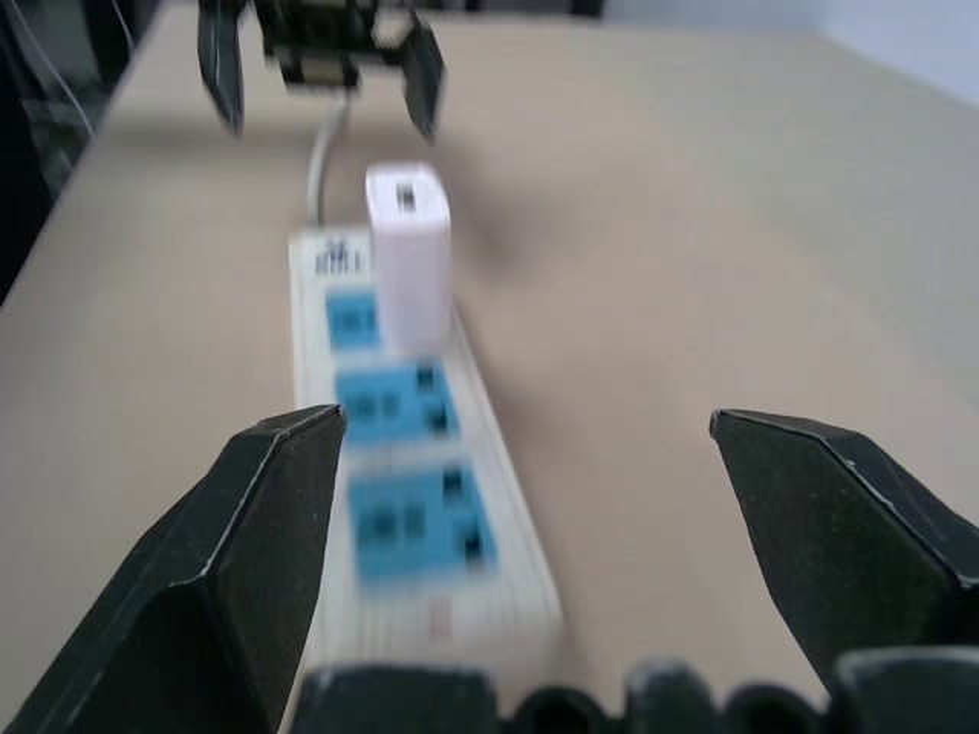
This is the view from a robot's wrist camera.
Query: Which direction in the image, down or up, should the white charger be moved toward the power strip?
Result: down
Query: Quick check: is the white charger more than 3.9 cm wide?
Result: no
